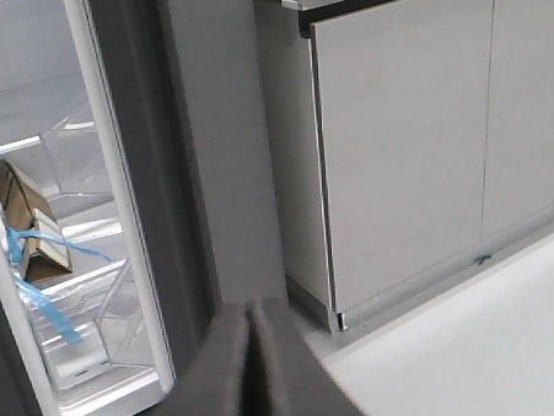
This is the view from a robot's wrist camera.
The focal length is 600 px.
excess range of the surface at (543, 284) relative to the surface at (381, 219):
0.7 ft
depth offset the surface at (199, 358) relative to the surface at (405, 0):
-3.6 ft
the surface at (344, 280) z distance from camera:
4.5 ft
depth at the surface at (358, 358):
4.7 ft
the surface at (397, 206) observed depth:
4.6 ft
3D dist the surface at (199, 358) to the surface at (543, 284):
5.5 ft
